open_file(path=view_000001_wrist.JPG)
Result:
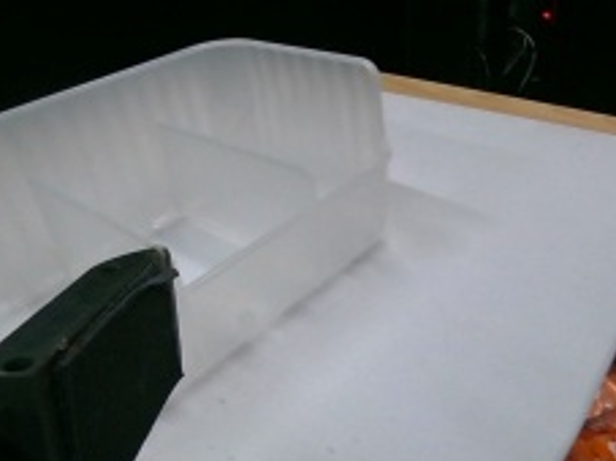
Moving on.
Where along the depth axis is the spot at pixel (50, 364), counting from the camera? roughly 6.7 cm
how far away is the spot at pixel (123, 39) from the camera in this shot roughly 137.7 cm
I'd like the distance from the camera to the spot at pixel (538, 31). roughly 183.7 cm
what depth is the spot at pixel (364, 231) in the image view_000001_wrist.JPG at roughly 30.7 cm
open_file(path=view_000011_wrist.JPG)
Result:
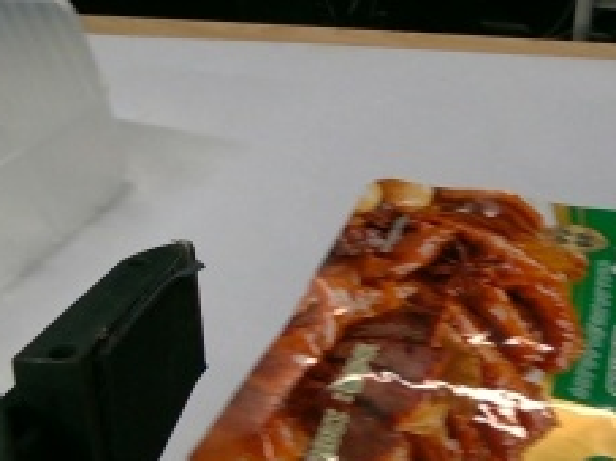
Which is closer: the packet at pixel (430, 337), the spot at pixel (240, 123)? the packet at pixel (430, 337)
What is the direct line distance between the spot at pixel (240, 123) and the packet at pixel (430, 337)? roughly 21.6 cm
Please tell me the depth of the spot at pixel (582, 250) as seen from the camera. roughly 20.8 cm
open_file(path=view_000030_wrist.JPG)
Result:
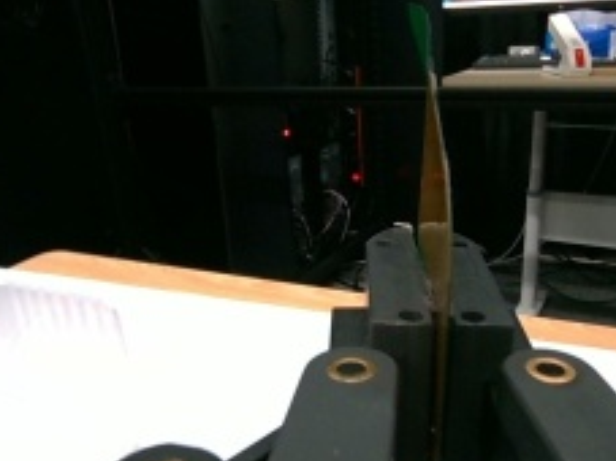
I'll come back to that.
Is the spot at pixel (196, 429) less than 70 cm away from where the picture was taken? yes
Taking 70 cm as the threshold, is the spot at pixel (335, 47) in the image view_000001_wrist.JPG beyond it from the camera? yes
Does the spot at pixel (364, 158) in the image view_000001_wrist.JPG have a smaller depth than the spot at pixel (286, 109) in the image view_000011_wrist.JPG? yes
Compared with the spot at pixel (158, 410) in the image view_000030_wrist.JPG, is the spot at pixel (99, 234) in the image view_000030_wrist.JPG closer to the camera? no
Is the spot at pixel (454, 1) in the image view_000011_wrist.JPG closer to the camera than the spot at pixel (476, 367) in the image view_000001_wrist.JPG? no
